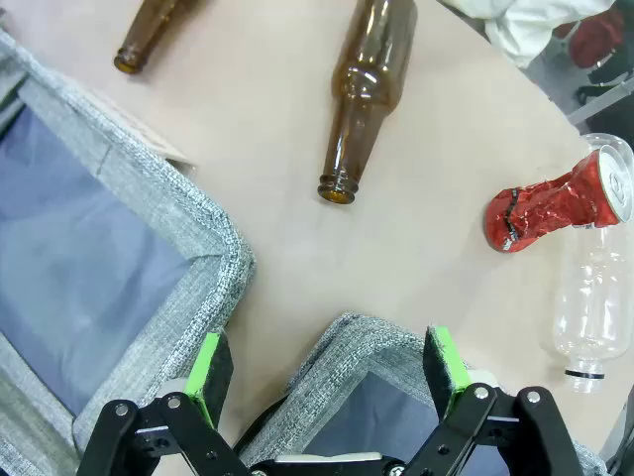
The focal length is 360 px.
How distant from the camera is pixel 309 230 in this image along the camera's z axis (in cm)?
25.9

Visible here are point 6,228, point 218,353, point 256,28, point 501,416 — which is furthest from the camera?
point 256,28

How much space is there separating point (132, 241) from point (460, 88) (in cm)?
30.8

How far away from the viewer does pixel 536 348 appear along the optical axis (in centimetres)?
27.7

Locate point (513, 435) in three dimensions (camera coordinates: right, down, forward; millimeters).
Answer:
(56, 55, 83)

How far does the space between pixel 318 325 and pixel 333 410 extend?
0.201 feet

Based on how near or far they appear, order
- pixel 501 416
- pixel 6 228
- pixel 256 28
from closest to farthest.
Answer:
1. pixel 501 416
2. pixel 6 228
3. pixel 256 28

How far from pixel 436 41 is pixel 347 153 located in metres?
0.183

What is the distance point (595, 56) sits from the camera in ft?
3.733

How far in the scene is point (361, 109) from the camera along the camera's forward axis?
0.235 m

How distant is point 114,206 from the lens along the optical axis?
233mm

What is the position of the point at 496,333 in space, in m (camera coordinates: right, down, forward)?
(0.151, 0.074, 0.272)

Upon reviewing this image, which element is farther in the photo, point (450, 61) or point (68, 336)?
point (450, 61)

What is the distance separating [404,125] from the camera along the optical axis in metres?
0.282

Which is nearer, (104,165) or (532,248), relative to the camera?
(104,165)

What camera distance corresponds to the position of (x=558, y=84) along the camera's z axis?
133.8 cm

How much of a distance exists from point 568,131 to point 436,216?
8.32 inches

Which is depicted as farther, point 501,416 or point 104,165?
point 104,165

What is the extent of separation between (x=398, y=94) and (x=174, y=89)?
0.177 metres

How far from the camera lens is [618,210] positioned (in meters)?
0.165

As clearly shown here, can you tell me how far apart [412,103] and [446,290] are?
159mm

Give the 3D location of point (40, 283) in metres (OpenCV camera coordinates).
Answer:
(-0.214, 0.029, 0.218)

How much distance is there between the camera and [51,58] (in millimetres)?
243
